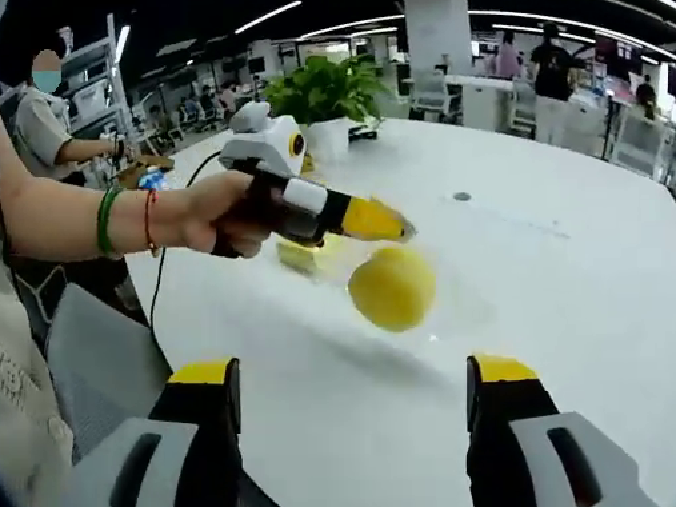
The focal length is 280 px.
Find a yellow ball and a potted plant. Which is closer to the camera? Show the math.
Yellow ball: pixel (394, 287), depth ≈ 23.2 cm
Potted plant: pixel (326, 94), depth ≈ 69.6 cm
Comparison: 23.2 < 69.6
Closer to the camera: yellow ball
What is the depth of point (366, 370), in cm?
29.5
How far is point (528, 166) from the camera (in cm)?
68.6
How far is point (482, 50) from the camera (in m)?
4.40
